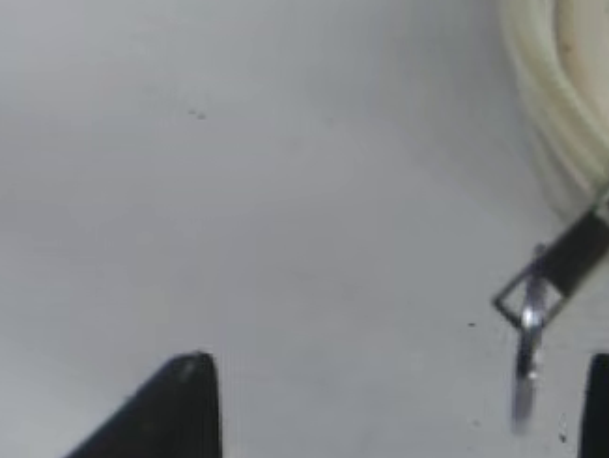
### From the camera, how far is the spot at x=527, y=240?
Options: 26.5 centimetres | 14.8 centimetres
26.5 centimetres

### Could you tell me how far apart the spot at x=378, y=316 and the spot at x=378, y=313 really are? (in cm)
0.1 centimetres

### depth from camera for the spot at x=378, y=316
Options: 12.3 centimetres | 18.4 centimetres | 27.5 centimetres | 8.2 centimetres
27.5 centimetres

### Length of the straight line joining the spot at x=210, y=163 and the spot at x=210, y=40?
Options: 2.2 centimetres | 1.2 centimetres | 4.1 centimetres
4.1 centimetres

### How far off is the spot at x=8, y=399 from whoever took this picture?
Options: 30.5 centimetres | 45.3 centimetres
30.5 centimetres

### distance from camera to the spot at x=210, y=40?
Options: 30.0 centimetres | 19.2 centimetres
30.0 centimetres

